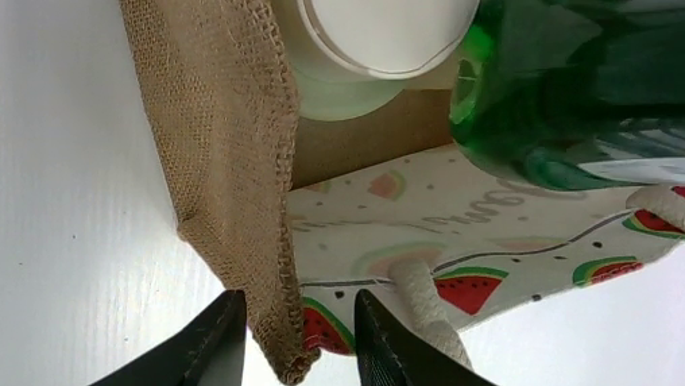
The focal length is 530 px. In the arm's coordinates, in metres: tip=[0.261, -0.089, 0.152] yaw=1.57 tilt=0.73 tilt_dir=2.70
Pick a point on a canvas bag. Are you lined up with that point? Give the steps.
Canvas bag: pixel (202, 35)
Where the gripper would land if lowered vertically: (296, 303)
Error right in the image ≈ -0.017 m
Error up in the image ≈ 0.076 m
Image right, in the arm's axes = (cos(yaw), sin(yaw)) = (cos(1.57), sin(1.57)) = (0.001, 1.000)
Image up, in the arm's axes = (-sin(yaw), cos(yaw)) = (-1.000, 0.001)
Move = error right × image right + error up × image up = -0.017 × (0.001, 1.000) + 0.076 × (-1.000, 0.001) = (-0.076, -0.017) m
Target = tip + move = (0.261, -0.089) + (-0.076, -0.017) = (0.185, -0.106) m
Length of the move = √((-0.076)² + (-0.017)²) = 0.078 m
Lined up (within 0.02 m)? 0.078 ≥ 0.02, so no
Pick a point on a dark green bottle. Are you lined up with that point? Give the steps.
Dark green bottle: pixel (587, 89)
Where the gripper would land if lowered vertically: (296, 303)
Error right in the image ≈ 0.050 m
Error up in the image ≈ 0.056 m
Image right, in the arm's axes = (cos(yaw), sin(yaw)) = (cos(1.57), sin(1.57)) = (0.001, 1.000)
Image up, in the arm's axes = (-sin(yaw), cos(yaw)) = (-1.000, 0.001)
Move = error right × image right + error up × image up = 0.050 × (0.001, 1.000) + 0.056 × (-1.000, 0.001) = (-0.056, 0.050) m
Target = tip + move = (0.261, -0.089) + (-0.056, 0.050) = (0.205, -0.039) m
Length of the move = √((-0.056)² + 0.050²) = 0.075 m
Lined up (within 0.02 m)? 0.075 ≥ 0.02, so no
